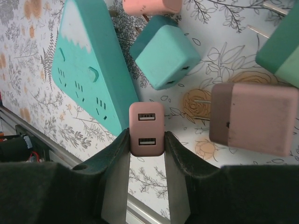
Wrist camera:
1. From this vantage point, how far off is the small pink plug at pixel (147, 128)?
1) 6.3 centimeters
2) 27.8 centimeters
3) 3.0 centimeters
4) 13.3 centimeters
4)
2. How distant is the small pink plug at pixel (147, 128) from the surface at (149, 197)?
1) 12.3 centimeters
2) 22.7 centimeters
1)
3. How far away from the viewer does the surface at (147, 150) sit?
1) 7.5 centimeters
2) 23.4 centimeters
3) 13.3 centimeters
3)
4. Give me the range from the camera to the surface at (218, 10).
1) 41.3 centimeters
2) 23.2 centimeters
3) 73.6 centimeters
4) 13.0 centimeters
4)
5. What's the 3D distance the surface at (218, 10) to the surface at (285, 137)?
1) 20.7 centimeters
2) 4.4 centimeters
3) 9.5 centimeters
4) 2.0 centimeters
3)
